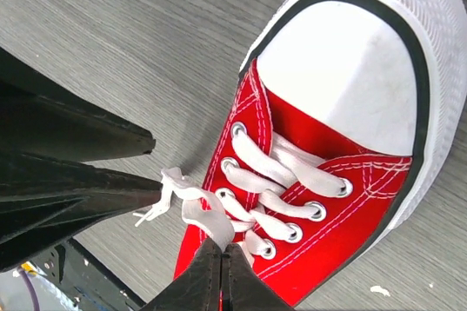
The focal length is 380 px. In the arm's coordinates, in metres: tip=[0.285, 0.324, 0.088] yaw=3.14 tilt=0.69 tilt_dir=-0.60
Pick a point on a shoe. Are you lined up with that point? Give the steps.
Shoe: pixel (342, 123)
Where the gripper would land if lowered vertically: (256, 216)
Error right in the picture ≈ 0.031 m
Error up in the picture ≈ 0.048 m
Picture right, in the arm's axes = (cos(yaw), sin(yaw)) = (cos(3.14), sin(3.14)) = (-1.000, 0.002)
Picture up, in the arm's axes = (-sin(yaw), cos(yaw)) = (-0.002, -1.000)
Move = error right · picture right + error up · picture up = 0.031 · (-1.000, 0.002) + 0.048 · (-0.002, -1.000) = (-0.031, -0.048) m
Target = tip + move = (0.285, 0.324) + (-0.031, -0.048) = (0.254, 0.276) m
Length of the move = √((-0.031)² + (-0.048)²) = 0.057 m
Lined up (within 0.02 m)? 0.057 ≥ 0.02, so no
